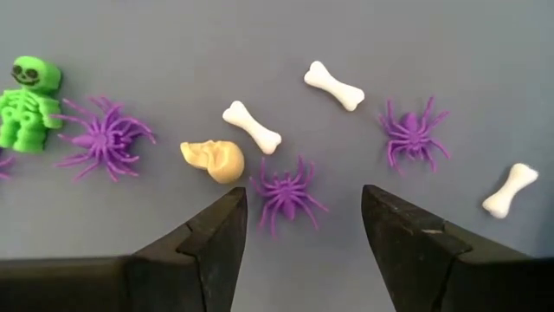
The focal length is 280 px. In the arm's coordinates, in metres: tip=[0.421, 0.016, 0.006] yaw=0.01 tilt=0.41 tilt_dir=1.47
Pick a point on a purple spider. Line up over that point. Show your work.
Purple spider: pixel (287, 194)
Where the gripper would land: (303, 201)
Error right in the image ≈ -0.006 m
Error up in the image ≈ 0.003 m
Image right, in the arm's axes = (cos(yaw), sin(yaw)) = (cos(0.01), sin(0.01)) = (1.000, 0.010)
Image up, in the arm's axes = (-sin(yaw), cos(yaw)) = (-0.010, 1.000)
Move = error right × image right + error up × image up = -0.006 × (1.000, 0.010) + 0.003 × (-0.010, 1.000) = (-0.006, 0.003) m
Goal = tip + move = (0.421, 0.016) + (-0.006, 0.003) = (0.415, 0.019) m
Distance to move = √((-0.006)² + 0.003²) = 0.007 m
Already lined up (within 0.02 m)? 0.007 < 0.02, so yes
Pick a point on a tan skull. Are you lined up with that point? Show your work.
Tan skull: pixel (213, 162)
Where the gripper would land: (303, 201)
Error right in the image ≈ -0.035 m
Error up in the image ≈ 0.015 m
Image right, in the arm's axes = (cos(yaw), sin(yaw)) = (cos(0.01), sin(0.01)) = (1.000, 0.010)
Image up, in the arm's axes = (-sin(yaw), cos(yaw)) = (-0.010, 1.000)
Move = error right × image right + error up × image up = -0.035 × (1.000, 0.010) + 0.015 × (-0.010, 1.000) = (-0.035, 0.015) m
Goal = tip + move = (0.421, 0.016) + (-0.035, 0.015) = (0.386, 0.031) m
Distance to move = √((-0.035)² + 0.015²) = 0.038 m
Lined up (within 0.02 m)? 0.038 ≥ 0.02, so no
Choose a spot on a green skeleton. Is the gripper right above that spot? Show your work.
Green skeleton: pixel (28, 102)
Where the gripper would land: (303, 201)
Error right in the image ≈ -0.101 m
Error up in the image ≈ 0.036 m
Image right, in the arm's axes = (cos(yaw), sin(yaw)) = (cos(0.01), sin(0.01)) = (1.000, 0.010)
Image up, in the arm's axes = (-sin(yaw), cos(yaw)) = (-0.010, 1.000)
Move = error right × image right + error up × image up = -0.101 × (1.000, 0.010) + 0.036 × (-0.010, 1.000) = (-0.101, 0.035) m
Goal = tip + move = (0.421, 0.016) + (-0.101, 0.035) = (0.320, 0.051) m
Distance to move = √((-0.101)² + 0.035²) = 0.107 m
Lined up (within 0.02 m)? 0.107 ≥ 0.02, so no
